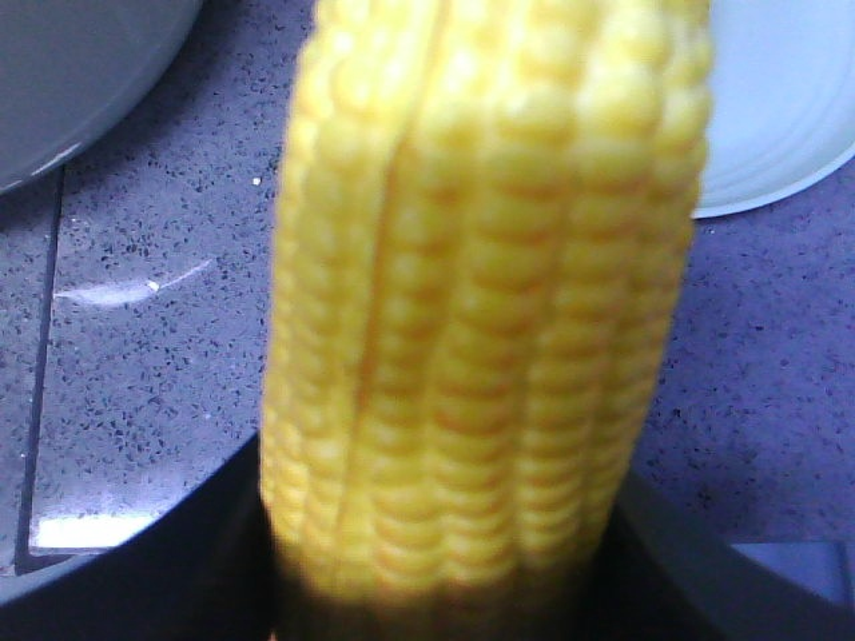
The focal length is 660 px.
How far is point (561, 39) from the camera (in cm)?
6.0
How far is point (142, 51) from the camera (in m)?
0.232
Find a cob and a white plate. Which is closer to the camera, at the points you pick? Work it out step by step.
Cob: pixel (494, 156), depth ≈ 6.2 cm
White plate: pixel (782, 127), depth ≈ 25.2 cm
Depths: 6.2 < 25.2
Closer to the camera: cob
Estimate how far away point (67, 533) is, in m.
0.227
